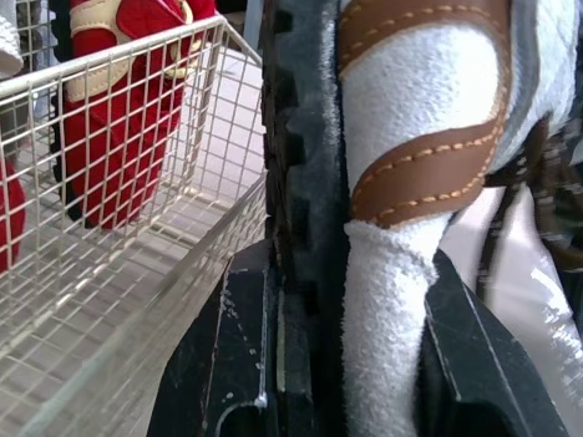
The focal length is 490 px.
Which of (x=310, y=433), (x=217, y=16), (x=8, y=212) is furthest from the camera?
(x=217, y=16)

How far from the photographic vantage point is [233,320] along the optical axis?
64mm

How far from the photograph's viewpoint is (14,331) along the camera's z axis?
22.7cm

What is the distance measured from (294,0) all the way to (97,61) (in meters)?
0.119

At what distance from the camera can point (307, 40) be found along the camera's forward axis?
0.072 m

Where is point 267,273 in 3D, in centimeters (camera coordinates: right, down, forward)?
(-0.4, 0.8, 7.4)

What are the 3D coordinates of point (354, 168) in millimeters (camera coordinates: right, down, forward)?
(9, -7, 67)

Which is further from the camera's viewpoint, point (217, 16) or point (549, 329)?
point (549, 329)

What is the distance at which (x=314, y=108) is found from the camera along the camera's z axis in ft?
0.231

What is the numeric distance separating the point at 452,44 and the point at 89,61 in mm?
137

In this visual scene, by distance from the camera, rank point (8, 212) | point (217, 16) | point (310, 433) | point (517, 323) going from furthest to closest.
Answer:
point (517, 323) > point (217, 16) > point (8, 212) > point (310, 433)

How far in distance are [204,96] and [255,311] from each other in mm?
239

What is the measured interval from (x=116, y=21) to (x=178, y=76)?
0.043 metres

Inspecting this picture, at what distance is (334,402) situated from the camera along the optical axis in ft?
0.203

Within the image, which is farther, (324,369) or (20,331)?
(20,331)

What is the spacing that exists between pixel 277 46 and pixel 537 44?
37 millimetres

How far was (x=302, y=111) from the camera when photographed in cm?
7.1

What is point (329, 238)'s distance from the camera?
6.9cm

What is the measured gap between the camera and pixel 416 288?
0.205 feet

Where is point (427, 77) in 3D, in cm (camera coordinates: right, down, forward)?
(1.8, -1.8, 6.4)

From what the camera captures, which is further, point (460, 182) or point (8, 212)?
point (8, 212)

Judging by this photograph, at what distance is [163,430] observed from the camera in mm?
57
